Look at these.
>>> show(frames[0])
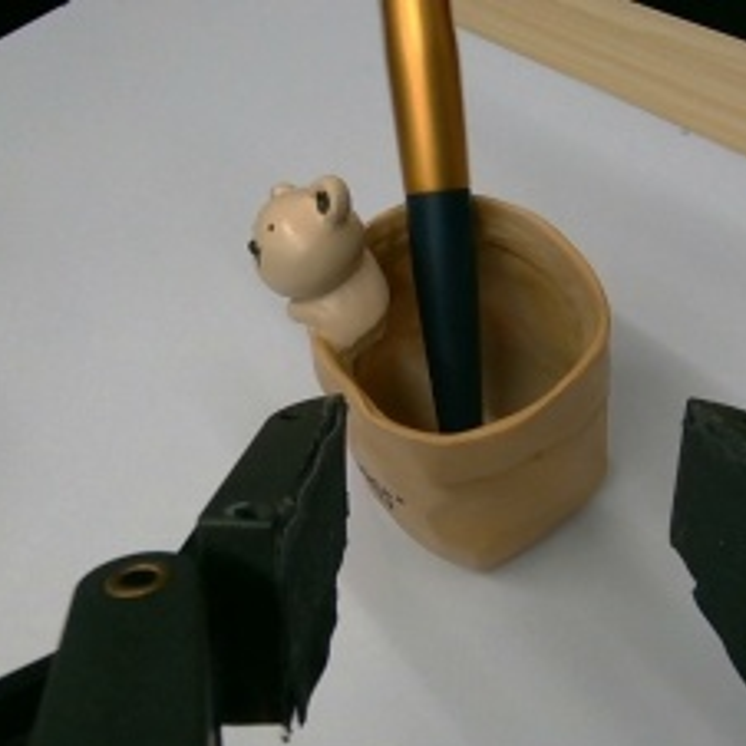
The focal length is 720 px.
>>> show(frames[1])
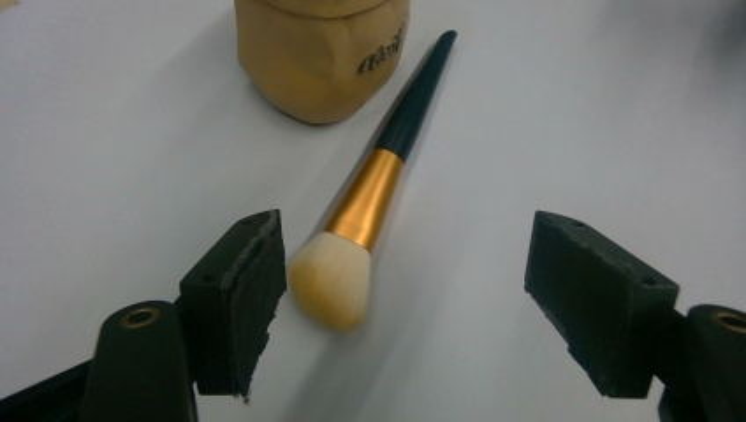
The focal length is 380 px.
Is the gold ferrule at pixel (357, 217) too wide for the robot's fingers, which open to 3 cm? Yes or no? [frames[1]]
no
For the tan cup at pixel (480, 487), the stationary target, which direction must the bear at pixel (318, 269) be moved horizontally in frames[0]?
right
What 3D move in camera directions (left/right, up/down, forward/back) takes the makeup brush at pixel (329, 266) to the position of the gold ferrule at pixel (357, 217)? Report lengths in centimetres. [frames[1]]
1.0 cm to the right / 1.8 cm up / 1.5 cm forward
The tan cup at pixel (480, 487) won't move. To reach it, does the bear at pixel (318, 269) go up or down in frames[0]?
down
